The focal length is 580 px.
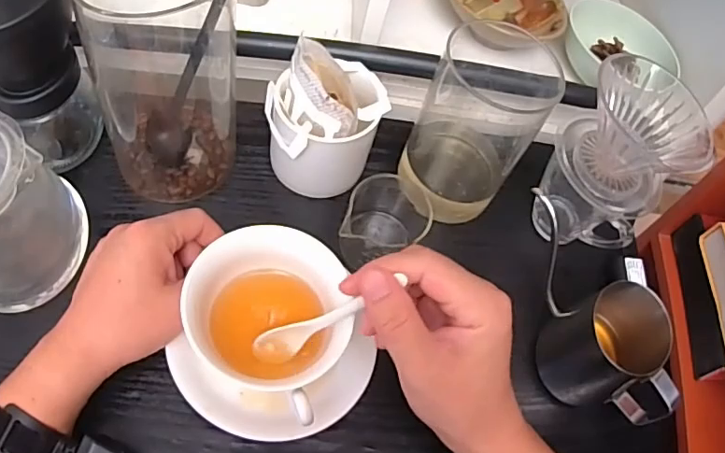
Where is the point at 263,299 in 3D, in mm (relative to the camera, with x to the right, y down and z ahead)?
(-62, 46, 354)

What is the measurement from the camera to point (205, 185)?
43.9cm

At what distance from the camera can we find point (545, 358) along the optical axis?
16.55 inches

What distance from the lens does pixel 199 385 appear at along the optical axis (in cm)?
35.8

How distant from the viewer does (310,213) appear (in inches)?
18.47

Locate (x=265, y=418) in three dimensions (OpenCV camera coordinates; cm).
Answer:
(-6.3, 12.4, 35.5)

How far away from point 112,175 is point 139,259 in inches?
5.32

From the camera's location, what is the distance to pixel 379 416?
1.287 feet

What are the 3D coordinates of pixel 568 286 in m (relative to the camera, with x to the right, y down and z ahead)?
(0.174, 0.050, 0.461)

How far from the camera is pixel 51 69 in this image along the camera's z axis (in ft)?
1.159

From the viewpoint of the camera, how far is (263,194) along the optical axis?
45.9 cm

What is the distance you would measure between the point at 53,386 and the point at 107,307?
6.1 cm

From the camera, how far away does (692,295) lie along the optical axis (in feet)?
1.813

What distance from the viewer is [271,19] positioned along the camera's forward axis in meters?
0.517
